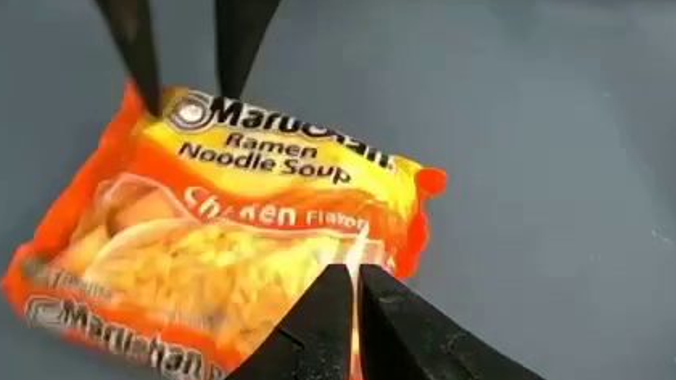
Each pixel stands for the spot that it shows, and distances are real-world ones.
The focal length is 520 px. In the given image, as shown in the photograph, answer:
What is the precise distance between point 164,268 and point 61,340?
0.170ft

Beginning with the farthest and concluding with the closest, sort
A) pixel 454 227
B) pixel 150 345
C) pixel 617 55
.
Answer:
pixel 617 55 → pixel 454 227 → pixel 150 345

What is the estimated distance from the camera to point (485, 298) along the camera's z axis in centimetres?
21.2

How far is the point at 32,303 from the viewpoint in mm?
165

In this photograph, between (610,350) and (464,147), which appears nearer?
(610,350)

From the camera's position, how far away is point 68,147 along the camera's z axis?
0.770 feet

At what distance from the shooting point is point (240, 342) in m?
0.161

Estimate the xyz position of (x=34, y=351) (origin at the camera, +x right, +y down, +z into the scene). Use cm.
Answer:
(-10.7, 5.7, 17.7)

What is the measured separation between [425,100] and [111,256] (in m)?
0.178

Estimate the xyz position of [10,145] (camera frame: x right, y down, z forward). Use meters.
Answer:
(-0.149, -0.020, 0.232)

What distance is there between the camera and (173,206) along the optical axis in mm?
182

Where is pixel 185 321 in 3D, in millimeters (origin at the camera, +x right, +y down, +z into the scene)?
(-48, 42, 164)

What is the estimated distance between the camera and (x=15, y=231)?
0.205 meters

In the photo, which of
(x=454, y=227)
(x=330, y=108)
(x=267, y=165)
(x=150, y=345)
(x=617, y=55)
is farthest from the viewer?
(x=617, y=55)

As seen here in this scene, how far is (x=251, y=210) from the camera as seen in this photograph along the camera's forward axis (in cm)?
18.4

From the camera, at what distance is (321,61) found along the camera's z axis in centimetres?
29.2

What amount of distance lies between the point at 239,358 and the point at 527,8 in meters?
0.293

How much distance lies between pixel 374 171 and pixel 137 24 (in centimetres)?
10.4

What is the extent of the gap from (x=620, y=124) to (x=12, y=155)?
302mm

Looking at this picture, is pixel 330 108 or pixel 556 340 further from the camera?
pixel 330 108

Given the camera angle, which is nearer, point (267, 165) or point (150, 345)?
point (150, 345)

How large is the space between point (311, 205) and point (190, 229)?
43mm

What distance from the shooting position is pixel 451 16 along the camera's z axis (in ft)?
1.086
